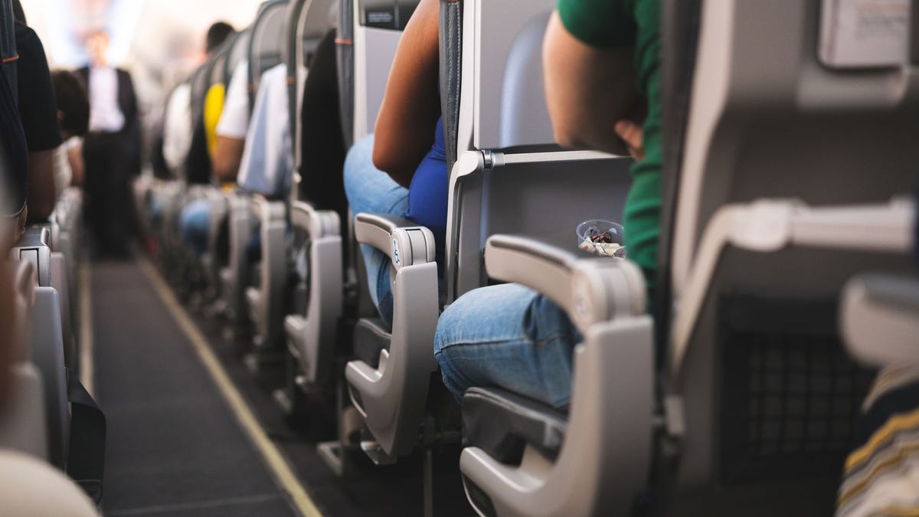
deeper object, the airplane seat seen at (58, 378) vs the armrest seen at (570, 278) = The airplane seat.
